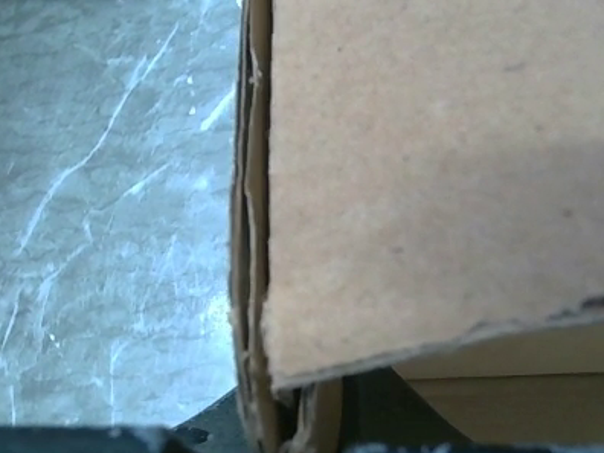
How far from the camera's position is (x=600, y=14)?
72mm

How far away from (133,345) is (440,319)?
22.6 cm

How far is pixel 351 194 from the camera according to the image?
0.228ft

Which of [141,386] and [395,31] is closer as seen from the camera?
[395,31]

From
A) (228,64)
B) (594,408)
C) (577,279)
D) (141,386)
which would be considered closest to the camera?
(577,279)

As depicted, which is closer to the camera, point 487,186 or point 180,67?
point 487,186

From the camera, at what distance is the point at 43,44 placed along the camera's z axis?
316mm

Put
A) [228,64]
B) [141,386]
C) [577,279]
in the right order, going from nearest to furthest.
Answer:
[577,279]
[141,386]
[228,64]

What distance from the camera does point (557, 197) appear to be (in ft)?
0.210

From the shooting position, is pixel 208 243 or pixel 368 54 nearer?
pixel 368 54

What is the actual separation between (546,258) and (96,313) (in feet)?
0.802

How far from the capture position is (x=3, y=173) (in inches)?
11.91

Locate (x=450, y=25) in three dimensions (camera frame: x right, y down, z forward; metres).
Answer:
(0.019, -0.026, 0.075)

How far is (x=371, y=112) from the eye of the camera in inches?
2.87

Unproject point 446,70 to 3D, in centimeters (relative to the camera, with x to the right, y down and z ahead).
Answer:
(1.8, -1.9, 7.3)

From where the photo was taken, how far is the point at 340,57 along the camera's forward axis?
0.077 m

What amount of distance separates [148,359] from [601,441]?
0.187 meters

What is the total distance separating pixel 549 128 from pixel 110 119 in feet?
0.857

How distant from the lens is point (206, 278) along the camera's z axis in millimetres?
266

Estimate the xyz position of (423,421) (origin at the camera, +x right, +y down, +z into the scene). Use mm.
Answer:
(17, 27, 80)

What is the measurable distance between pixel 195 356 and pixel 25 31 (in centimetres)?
19.0

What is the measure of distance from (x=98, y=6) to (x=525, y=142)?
29.5cm

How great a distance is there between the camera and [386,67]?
75 millimetres
